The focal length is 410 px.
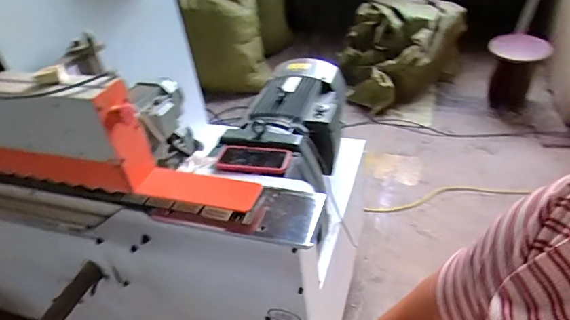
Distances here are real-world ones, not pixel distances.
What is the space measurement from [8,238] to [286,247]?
0.988 meters

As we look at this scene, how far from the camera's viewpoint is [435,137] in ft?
9.100

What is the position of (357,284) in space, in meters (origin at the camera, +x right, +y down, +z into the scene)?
(0.325, 0.555, 1.815)

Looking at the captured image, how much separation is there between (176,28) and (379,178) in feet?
4.821

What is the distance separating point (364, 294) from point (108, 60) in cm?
144.9

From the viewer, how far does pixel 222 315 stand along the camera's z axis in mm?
1093

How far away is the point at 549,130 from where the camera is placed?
2375 millimetres

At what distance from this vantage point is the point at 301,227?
791mm

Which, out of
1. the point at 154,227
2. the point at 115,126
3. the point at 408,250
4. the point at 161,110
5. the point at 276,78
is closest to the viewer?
the point at 115,126

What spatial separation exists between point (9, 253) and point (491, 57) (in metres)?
2.672

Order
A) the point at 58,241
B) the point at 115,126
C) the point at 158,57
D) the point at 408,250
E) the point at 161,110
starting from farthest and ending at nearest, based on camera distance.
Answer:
the point at 408,250
the point at 158,57
the point at 58,241
the point at 161,110
the point at 115,126

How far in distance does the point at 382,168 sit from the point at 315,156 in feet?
4.674

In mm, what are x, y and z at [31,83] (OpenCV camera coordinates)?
(-519, -158, 833)

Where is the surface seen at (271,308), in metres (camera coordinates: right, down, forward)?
(-0.032, 0.360, 0.985)

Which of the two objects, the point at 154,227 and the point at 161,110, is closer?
the point at 154,227

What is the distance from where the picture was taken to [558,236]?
0.240 metres

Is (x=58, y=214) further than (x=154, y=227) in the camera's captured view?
Yes

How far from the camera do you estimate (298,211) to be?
32.43 inches

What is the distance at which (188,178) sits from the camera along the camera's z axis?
2.903ft

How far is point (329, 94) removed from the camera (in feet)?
4.514

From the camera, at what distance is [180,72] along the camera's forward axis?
176.9cm

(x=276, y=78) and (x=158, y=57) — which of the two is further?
(x=158, y=57)

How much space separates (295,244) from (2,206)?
92.2 cm
